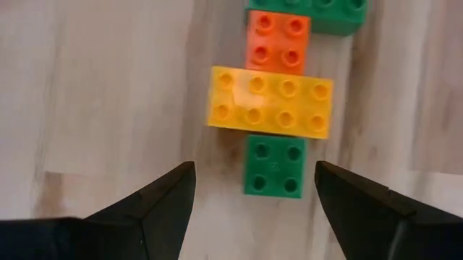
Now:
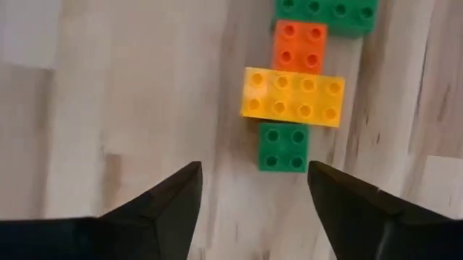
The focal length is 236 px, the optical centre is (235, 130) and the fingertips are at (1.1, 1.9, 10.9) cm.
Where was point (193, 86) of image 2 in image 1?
[153, 92]
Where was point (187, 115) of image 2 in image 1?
[145, 127]
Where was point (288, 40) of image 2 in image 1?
[263, 33]
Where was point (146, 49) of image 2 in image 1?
[99, 47]
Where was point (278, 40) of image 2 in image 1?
[251, 34]
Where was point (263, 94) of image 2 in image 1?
[234, 99]
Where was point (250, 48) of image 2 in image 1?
[221, 46]
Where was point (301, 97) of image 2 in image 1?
[280, 102]
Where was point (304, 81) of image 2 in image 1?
[283, 83]
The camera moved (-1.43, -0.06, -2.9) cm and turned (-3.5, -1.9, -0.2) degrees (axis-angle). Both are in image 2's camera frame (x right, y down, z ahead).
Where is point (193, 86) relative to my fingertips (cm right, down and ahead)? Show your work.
Match in image 1: (153, 92)
Lens distortion: small
With the camera's turn undone = (153, 92) rotated by (3.5, 1.9, 0.2) degrees = (161, 77)
Shift in x = 161 - 193 = -32 px
Pixels from centre = 161 - 235 = -74 px
Depth = (focal length * move right - pixels from centre * move ahead) / shift = (236 * (-1.43) - (-74) * (-2.9)) / (-32) = (-337.48 - 214.6) / (-32) = -552.08 / (-32) = 17.3 cm
Right of the camera = (x - centre x) * depth / focal length = (193 - 235) * 17.3 / 236 = -3.1 cm
Down from the camera = (y - centre y) * depth / focal length = (86 - 130) * 17.3 / 236 = -3.2 cm
From the fingertips = (right, down, depth) - fingertips = (-3.1, -3.2, 17.3) - (1.1, 1.9, 10.9) = (-4.2, -5.1, 6.4) cm
Between the fingers? no
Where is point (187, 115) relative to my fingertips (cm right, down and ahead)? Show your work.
Match in image 1: (145, 127)
Lens distortion: small
With the camera's turn undone = (145, 127) rotated by (3.5, 1.9, 0.2) degrees = (154, 112)
Shift in x = 154 - 187 = -33 px
Pixels from centre = 154 - 235 = -81 px
Depth = (focal length * move right - pixels from centre * move ahead) / shift = (236 * (-1.43) - (-81) * (-2.9)) / (-33) = (-337.48 - 234.9) / (-33) = -572.38 / (-33) = 17.3 cm
Right of the camera = (x - centre x) * depth / focal length = (187 - 235) * 17.3 / 236 = -3.5 cm
Down from the camera = (y - centre y) * depth / focal length = (115 - 130) * 17.3 / 236 = -1.1 cm
From the fingertips = (right, down, depth) - fingertips = (-3.5, -1.1, 17.3) - (1.1, 1.9, 10.9) = (-4.6, -3.0, 6.4) cm
Between the fingers? no
